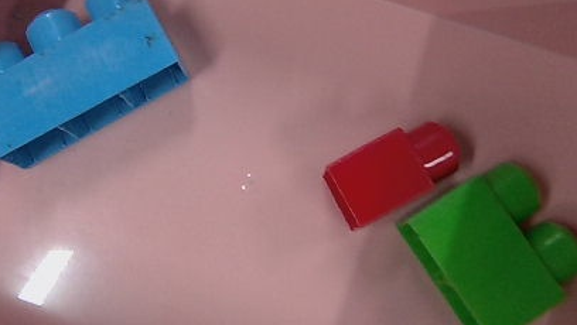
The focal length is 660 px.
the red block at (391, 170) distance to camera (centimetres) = 32.1
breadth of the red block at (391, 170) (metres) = 0.034
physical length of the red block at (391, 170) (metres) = 0.065
